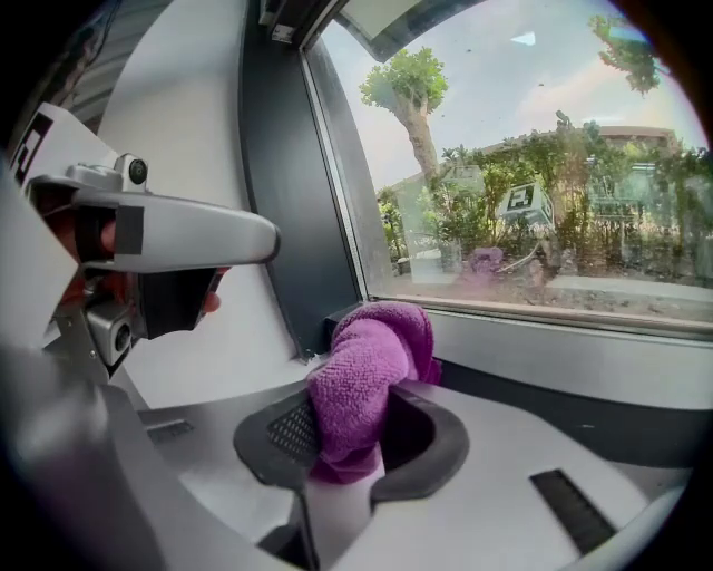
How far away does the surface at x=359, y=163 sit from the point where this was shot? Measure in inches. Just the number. 8.1
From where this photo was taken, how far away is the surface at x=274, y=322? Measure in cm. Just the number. 23.2
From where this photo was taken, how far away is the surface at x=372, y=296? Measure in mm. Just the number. 254
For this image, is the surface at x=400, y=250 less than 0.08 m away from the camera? No
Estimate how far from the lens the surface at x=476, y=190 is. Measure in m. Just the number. 0.118
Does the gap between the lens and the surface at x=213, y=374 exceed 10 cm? Yes
